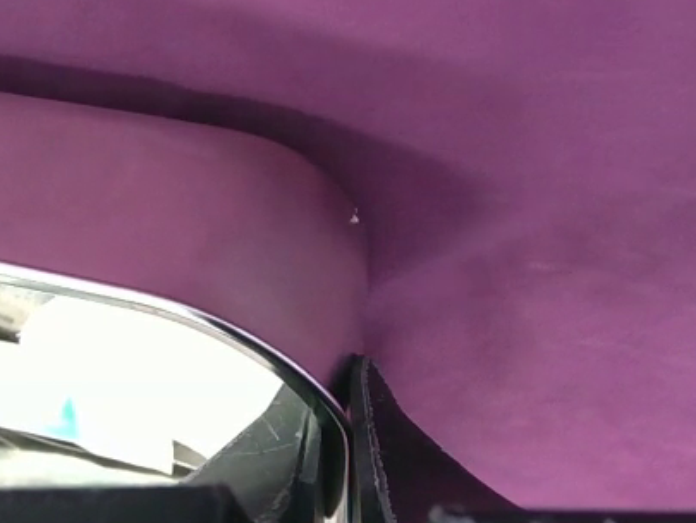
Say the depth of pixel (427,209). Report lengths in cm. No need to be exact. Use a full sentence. From where the picture was taken, pixel (427,209) is about 14 centimetres away.
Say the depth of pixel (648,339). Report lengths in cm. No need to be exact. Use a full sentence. From where the picture was taken, pixel (648,339) is about 15 centimetres away.
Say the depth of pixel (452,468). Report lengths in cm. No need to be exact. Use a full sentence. From where the picture was taken, pixel (452,468) is about 8 centimetres away.
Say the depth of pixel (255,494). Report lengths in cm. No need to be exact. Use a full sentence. From where the picture was taken, pixel (255,494) is about 7 centimetres away.
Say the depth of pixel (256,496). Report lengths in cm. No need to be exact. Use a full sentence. From where the picture was taken, pixel (256,496) is about 7 centimetres away.
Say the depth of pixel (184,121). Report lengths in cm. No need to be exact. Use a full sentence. From where the picture was taken, pixel (184,121) is about 14 centimetres away.
